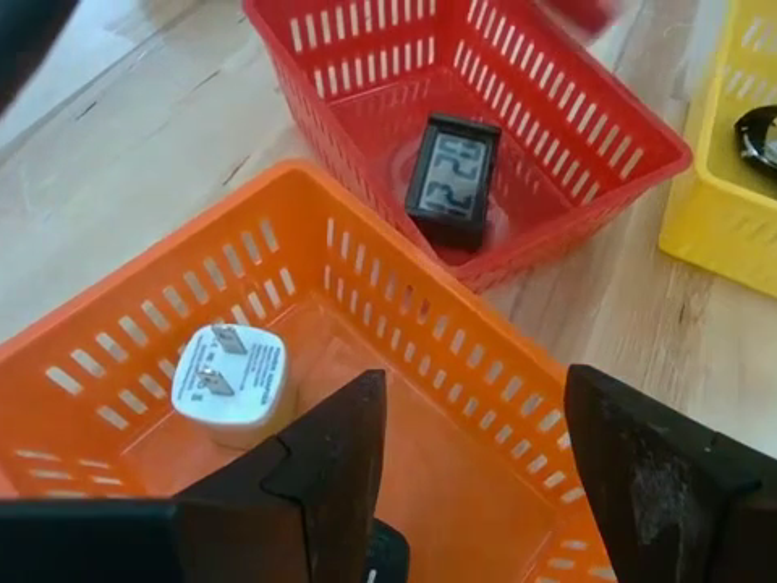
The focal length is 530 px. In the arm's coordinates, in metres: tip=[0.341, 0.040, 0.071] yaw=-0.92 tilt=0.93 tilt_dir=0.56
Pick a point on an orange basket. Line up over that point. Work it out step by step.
Orange basket: at (91, 363)
Going straight down, the gripper lands at: (438, 483)
Error right in the picture ≈ -0.102 m
Error up in the picture ≈ 0.020 m
Picture right, in the arm's axes = (cos(yaw), sin(yaw)) = (cos(-0.92), sin(-0.92)) = (0.606, -0.796)
Picture up, in the arm's axes = (-sin(yaw), cos(yaw)) = (0.796, 0.606)
Move = error right × picture right + error up × picture up = -0.102 × (0.606, -0.796) + 0.020 × (0.796, 0.606) = (-0.046, 0.093) m
Target = tip + move = (0.341, 0.040) + (-0.046, 0.093) = (0.295, 0.133) m
Distance to move = √((-0.046)² + 0.093²) = 0.104 m
Lined up already (within 0.02 m)? 0.104 ≥ 0.02, so no
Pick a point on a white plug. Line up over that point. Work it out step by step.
White plug: at (229, 381)
Going straight down, the gripper lands at: (438, 483)
Error right in the picture ≈ -0.066 m
Error up in the picture ≈ 0.019 m
Picture right, in the arm's axes = (cos(yaw), sin(yaw)) = (cos(-0.92), sin(-0.92)) = (0.606, -0.796)
Picture up, in the arm's axes = (-sin(yaw), cos(yaw)) = (0.796, 0.606)
Move = error right × picture right + error up × picture up = -0.066 × (0.606, -0.796) + 0.019 × (0.796, 0.606) = (-0.025, 0.064) m
Target = tip + move = (0.341, 0.040) + (-0.025, 0.064) = (0.316, 0.104) m
Distance to move = √((-0.025)² + 0.064²) = 0.069 m
Lined up already (within 0.02 m)? 0.069 ≥ 0.02, so no
